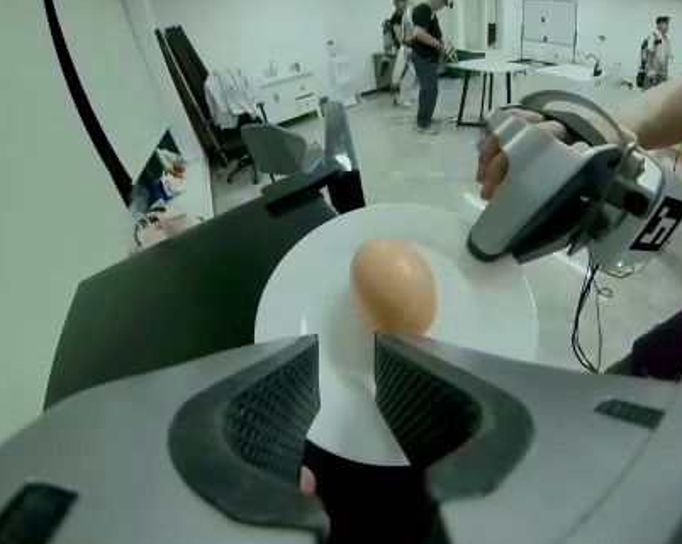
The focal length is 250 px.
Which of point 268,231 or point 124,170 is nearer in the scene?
point 268,231

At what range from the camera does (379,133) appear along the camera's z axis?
2739 millimetres

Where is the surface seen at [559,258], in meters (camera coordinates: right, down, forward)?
(1.404, -0.020, 1.374)

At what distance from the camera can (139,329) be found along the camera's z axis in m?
0.22

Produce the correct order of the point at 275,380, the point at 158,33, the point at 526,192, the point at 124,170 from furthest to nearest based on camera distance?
the point at 158,33, the point at 124,170, the point at 526,192, the point at 275,380

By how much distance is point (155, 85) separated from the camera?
1.87m

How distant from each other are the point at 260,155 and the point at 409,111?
265.8cm

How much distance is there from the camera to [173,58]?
6.060ft

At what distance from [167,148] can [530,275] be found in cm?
336.3

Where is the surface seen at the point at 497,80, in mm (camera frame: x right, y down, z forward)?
(2827, -3247, 3252)

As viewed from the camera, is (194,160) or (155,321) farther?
(194,160)

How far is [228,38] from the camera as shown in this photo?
240.3 cm

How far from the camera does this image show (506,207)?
0.12 m

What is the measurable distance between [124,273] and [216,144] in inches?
115.60

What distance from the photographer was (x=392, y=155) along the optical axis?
2.36 metres

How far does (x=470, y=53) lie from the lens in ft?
11.55

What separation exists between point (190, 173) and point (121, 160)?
1.13 metres
